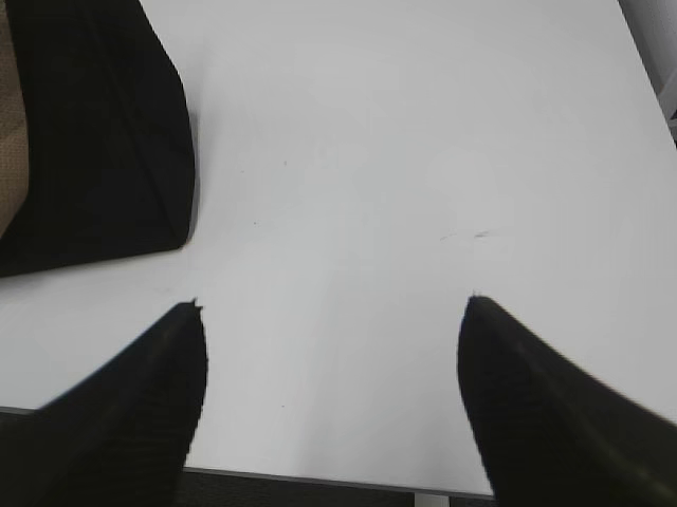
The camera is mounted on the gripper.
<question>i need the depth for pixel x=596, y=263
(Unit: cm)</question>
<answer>38.2 centimetres</answer>
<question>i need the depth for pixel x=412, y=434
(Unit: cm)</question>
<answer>31.7 centimetres</answer>
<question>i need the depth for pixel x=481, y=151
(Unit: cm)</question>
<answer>43.9 centimetres</answer>
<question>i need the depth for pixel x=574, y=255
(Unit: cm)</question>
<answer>38.6 centimetres</answer>
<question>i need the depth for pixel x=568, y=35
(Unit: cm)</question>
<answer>52.1 centimetres</answer>
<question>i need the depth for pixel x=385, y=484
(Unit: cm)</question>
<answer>30.2 centimetres</answer>
